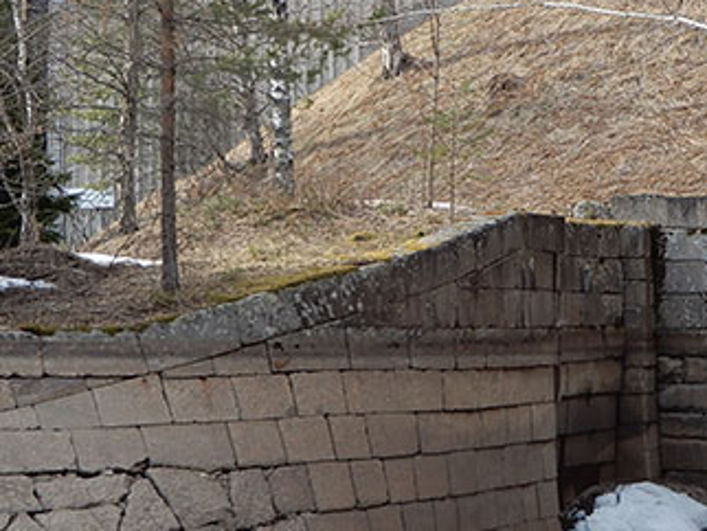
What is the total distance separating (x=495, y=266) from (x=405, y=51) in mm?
14153

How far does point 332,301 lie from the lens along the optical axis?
14.0 meters

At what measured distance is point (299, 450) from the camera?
1350 centimetres

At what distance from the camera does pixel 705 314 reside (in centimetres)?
1960

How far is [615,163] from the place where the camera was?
81.6ft

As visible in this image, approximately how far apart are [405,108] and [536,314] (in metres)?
11.4

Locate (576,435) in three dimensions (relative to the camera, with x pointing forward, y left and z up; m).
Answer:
(17.95, -2.30, -1.76)

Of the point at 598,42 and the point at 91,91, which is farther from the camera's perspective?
the point at 598,42

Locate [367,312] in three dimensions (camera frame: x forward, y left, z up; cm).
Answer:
(1432, -12, -39)

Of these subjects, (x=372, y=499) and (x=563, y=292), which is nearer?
(x=372, y=499)

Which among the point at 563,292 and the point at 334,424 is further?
the point at 563,292

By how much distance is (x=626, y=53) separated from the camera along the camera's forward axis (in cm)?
2823

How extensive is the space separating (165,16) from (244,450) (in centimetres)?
389

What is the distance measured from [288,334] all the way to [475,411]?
2.57 m

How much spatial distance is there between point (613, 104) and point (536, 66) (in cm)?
211

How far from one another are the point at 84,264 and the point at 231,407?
324 cm

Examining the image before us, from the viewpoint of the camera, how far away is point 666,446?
1963 centimetres

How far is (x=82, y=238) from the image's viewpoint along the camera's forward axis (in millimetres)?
26969

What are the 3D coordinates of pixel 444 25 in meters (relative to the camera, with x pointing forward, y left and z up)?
(31.22, -1.62, 4.25)

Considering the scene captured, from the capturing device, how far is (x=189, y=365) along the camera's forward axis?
42.8 ft

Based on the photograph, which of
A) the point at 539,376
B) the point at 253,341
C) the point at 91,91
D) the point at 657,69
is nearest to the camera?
the point at 253,341

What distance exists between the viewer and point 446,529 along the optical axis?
14.9 m

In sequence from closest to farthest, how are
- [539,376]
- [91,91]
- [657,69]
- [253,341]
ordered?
[253,341]
[539,376]
[91,91]
[657,69]
